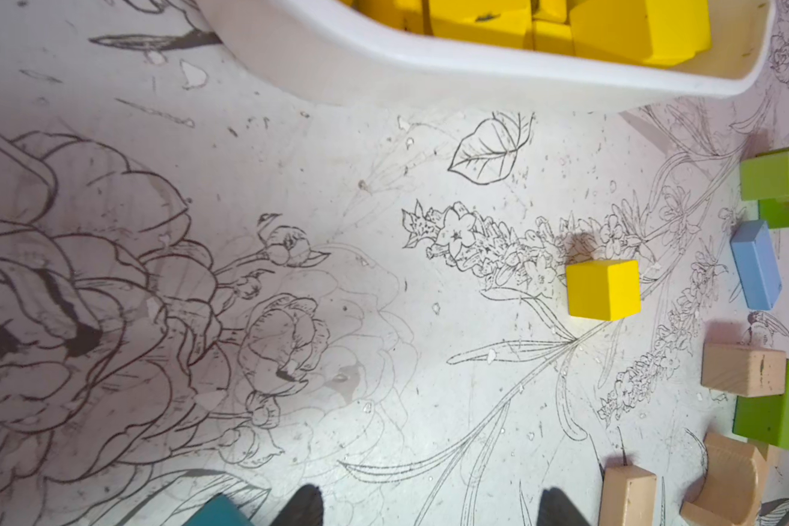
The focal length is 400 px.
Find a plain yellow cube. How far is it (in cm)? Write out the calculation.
Position in the image: (603, 287)
Edges: (567, 292), (639, 288)
Apparent span = sqrt((639 - 567)^2 + (292 - 288)^2) = 72 px
Actual span: about 3.4 cm
Depth = focal length * actual span / apparent span = 400 * 3.4 / 72 = 18.9 cm
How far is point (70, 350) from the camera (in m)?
0.11
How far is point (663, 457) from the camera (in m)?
0.26
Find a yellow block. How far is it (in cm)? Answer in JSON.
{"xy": [390, 4], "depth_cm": 12.3}
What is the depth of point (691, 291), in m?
0.28
